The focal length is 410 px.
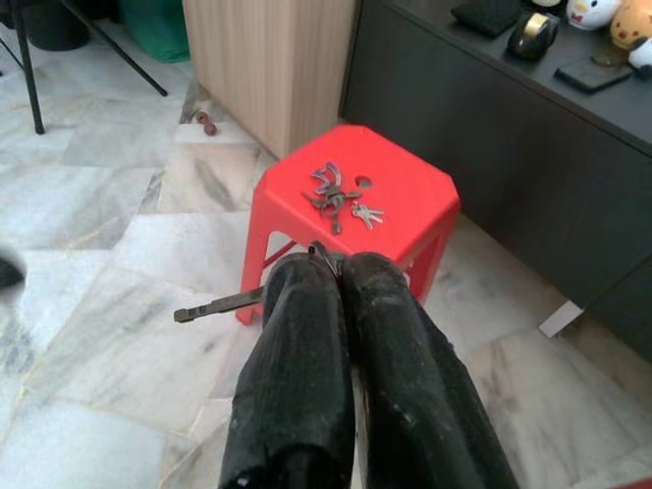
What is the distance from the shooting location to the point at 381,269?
0.084 metres

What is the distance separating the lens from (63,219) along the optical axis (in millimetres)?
1100

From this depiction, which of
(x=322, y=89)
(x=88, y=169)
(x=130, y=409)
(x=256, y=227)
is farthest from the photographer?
(x=88, y=169)

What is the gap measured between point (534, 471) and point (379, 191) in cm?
67.1

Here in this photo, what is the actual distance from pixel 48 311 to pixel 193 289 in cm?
31.9

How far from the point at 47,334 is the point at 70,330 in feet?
0.152

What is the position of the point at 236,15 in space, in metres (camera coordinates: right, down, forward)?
(-0.223, -0.572, 1.038)

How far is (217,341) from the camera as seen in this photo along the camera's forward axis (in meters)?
0.931

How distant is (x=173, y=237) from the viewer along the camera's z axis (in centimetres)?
109.9

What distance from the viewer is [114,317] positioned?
0.941 metres

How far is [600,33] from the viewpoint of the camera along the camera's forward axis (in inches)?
34.24

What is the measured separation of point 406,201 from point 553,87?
338mm

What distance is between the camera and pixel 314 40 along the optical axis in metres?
0.946

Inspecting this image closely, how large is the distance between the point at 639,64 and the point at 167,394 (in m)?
1.128

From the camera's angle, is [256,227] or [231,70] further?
[231,70]

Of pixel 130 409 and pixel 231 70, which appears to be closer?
pixel 130 409

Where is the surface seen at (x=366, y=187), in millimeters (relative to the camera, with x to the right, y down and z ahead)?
(67, -85, 661)

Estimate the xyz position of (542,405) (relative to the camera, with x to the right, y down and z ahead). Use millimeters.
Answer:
(490, 371, 915)

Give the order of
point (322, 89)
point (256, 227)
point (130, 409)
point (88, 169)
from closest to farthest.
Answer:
1. point (256, 227)
2. point (130, 409)
3. point (322, 89)
4. point (88, 169)

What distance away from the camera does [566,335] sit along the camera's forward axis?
1036mm

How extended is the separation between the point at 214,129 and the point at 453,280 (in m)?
0.904

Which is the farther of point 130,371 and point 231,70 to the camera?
point 231,70

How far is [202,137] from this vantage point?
1.371m
